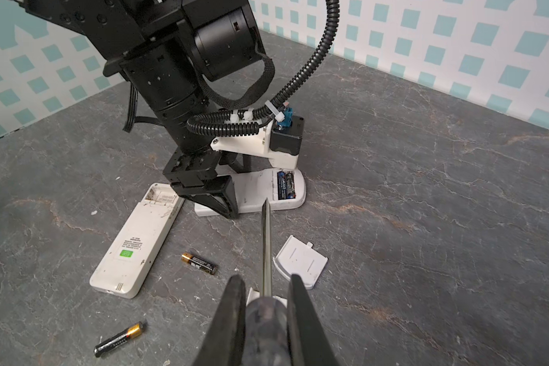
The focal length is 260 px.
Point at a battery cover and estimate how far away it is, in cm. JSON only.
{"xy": [301, 261], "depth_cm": 29.0}
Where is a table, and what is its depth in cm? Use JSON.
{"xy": [55, 264], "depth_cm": 32.5}
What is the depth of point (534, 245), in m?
0.276
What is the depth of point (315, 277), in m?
0.277
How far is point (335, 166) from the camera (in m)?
0.381
